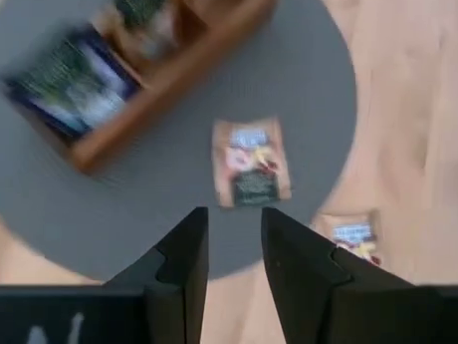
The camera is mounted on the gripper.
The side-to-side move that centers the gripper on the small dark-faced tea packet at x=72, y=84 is 10.6 cm left.
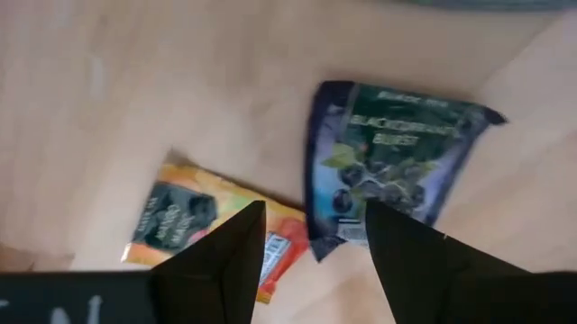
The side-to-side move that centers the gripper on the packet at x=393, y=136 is 2.6 cm right.
